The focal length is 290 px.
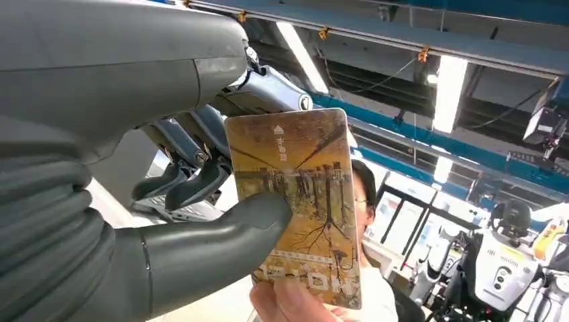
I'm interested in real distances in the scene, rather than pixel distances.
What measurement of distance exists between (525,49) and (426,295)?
1532mm

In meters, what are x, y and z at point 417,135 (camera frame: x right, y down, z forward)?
(1.434, -0.310, 3.211)

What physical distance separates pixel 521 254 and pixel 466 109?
1568 mm

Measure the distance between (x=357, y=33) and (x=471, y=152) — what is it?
6.021 feet

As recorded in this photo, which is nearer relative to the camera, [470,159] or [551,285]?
[551,285]

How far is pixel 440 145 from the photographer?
3.088m

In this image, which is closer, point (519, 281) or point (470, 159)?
point (519, 281)

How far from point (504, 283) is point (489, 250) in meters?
0.152

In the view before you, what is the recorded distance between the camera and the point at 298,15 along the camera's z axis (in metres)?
2.364

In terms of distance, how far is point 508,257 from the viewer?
1353mm

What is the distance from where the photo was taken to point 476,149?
2956 mm

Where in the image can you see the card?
(295, 208)

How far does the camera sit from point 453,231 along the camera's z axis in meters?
1.579

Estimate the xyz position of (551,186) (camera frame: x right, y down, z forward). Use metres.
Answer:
(2.444, 0.218, 2.648)

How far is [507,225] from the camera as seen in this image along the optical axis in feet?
4.806

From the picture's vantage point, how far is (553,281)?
1.353 metres

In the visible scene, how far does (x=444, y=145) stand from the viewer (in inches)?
121.05
